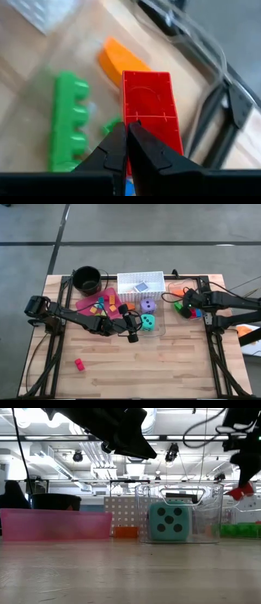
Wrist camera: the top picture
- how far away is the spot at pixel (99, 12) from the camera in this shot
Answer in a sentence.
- The z-distance from the camera to the spot at pixel (99, 12) is 29.6cm.
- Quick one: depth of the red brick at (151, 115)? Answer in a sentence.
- The red brick at (151, 115) lies at roughly 12.6cm from the camera.
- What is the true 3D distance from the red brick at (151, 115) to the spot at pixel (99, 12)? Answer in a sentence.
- The straight-line distance between the red brick at (151, 115) and the spot at pixel (99, 12) is 23.1cm.
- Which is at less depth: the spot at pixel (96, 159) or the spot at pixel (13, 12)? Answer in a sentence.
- Comparing the spot at pixel (96, 159) and the spot at pixel (13, 12), the smaller distance from the camera belongs to the spot at pixel (96, 159).
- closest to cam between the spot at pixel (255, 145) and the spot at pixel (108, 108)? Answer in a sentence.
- Of the two, the spot at pixel (255, 145) and the spot at pixel (108, 108), the one nearest the camera is the spot at pixel (108, 108).
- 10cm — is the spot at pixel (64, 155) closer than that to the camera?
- no
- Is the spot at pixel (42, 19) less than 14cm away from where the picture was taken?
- no
